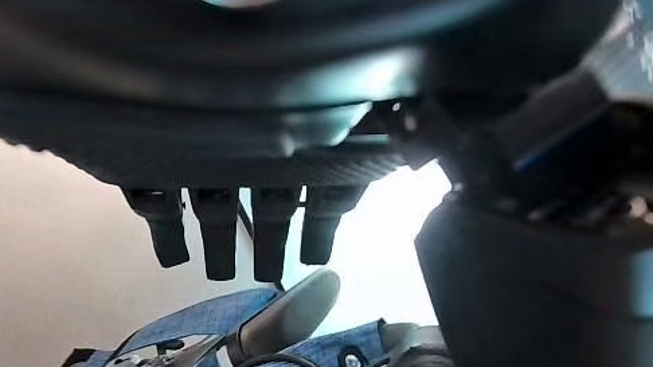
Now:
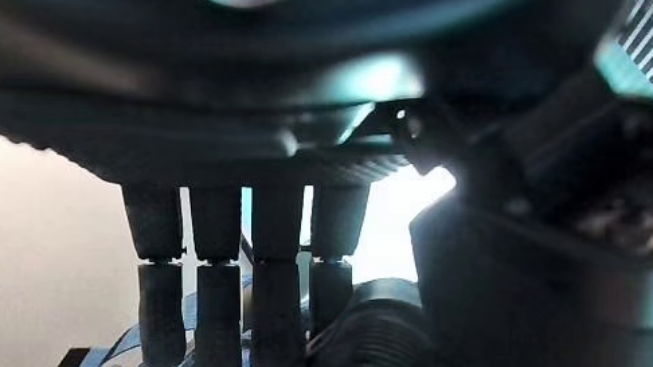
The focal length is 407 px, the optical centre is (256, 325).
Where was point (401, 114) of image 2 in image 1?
on the gripper
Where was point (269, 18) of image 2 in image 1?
on the gripper
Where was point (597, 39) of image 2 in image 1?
on the gripper
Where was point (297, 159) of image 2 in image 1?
on the gripper
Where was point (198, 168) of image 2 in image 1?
on the gripper
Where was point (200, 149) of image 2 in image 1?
on the gripper
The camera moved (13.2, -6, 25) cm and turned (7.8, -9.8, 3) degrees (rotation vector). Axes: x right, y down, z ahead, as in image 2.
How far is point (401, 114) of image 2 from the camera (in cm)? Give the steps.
Match in image 1: it moves with the camera, so can't triangulate
Depth ~ 6.3 cm
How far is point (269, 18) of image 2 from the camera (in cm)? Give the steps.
Match in image 1: it moves with the camera, so can't triangulate
Depth ~ 4.7 cm
